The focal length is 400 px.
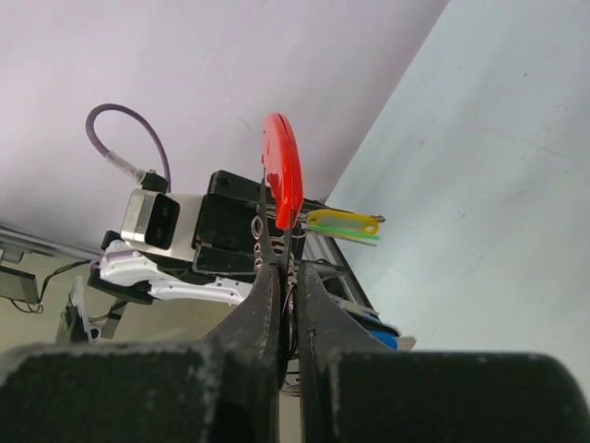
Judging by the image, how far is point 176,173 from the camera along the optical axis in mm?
836

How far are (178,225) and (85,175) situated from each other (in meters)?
0.54

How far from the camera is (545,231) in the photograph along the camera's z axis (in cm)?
41.7

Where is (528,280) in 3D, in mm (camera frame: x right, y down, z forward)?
(246, 61, 415)

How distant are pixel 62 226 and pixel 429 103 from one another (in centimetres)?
77.4

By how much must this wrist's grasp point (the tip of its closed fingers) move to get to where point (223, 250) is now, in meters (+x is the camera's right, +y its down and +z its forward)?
(-0.059, 0.007, 0.186)

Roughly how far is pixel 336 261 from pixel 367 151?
22.4cm

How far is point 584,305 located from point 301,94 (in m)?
0.61

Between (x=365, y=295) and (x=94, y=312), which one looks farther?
(x=94, y=312)

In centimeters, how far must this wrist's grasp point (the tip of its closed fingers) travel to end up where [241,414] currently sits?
11.1

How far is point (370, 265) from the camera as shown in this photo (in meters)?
0.66

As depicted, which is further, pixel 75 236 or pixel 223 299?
pixel 75 236

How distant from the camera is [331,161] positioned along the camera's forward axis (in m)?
0.90

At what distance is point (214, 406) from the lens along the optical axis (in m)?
0.03

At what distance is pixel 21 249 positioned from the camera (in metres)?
0.82

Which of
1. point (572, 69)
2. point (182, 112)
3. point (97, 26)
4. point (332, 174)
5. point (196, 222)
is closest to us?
point (196, 222)

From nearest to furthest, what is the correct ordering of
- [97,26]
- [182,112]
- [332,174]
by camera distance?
[97,26] → [182,112] → [332,174]

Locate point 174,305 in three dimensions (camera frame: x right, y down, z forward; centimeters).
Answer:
(-33.5, 23.4, 109.8)

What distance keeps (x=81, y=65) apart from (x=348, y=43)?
19.33 inches

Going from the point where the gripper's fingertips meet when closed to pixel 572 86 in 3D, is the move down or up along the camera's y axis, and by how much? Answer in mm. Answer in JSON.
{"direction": "up", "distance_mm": 170}

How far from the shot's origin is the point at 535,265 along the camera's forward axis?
415 mm

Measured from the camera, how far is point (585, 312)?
35.8cm

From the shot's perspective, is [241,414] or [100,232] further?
[100,232]

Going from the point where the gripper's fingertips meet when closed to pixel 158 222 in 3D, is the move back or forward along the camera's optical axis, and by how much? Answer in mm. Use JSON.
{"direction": "forward", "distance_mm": 170}

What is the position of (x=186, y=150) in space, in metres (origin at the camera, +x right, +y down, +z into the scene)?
(-0.223, -0.145, 0.815)

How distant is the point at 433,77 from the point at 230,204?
1.620ft

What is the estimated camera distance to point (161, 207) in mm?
320
